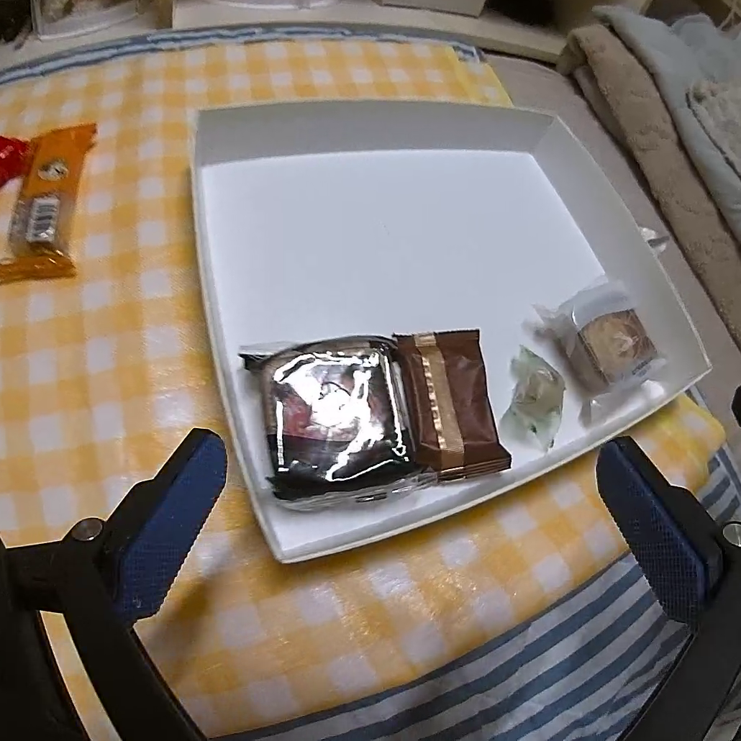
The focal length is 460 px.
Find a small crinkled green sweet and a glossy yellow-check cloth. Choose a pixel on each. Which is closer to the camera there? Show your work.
Small crinkled green sweet: at (532, 399), depth ≈ 25.1 cm
Glossy yellow-check cloth: at (73, 453), depth ≈ 17.1 cm
Compare the depths: 17.1 < 25.1
Answer: glossy yellow-check cloth
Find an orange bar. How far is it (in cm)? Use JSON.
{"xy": [42, 203], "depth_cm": 20.0}
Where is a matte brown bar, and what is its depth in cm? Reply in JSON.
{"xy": [451, 402], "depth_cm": 24.2}
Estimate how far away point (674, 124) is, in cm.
45.0
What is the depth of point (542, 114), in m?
0.365
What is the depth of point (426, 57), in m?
0.414
